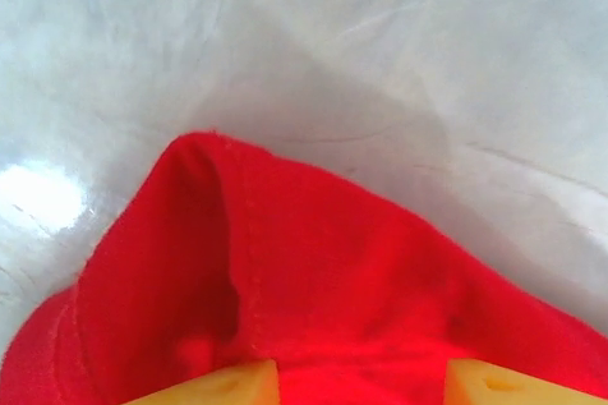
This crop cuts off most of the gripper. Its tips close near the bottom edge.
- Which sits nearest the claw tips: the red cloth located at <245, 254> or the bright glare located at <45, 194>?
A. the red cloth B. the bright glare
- A
